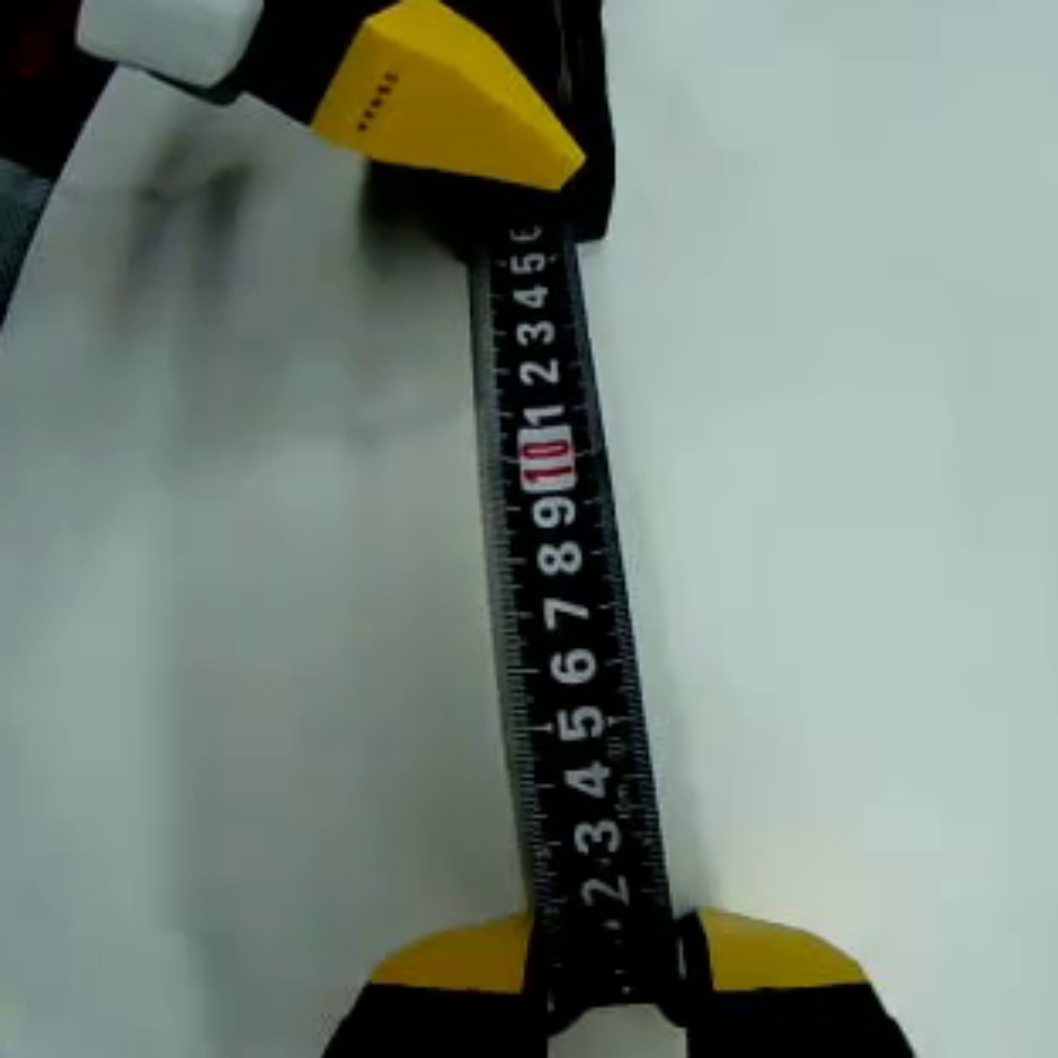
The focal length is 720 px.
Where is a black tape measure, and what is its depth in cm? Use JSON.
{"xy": [566, 657], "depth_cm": 11.8}
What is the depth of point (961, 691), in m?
0.132
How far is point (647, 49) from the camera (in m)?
0.179
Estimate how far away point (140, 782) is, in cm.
13.3
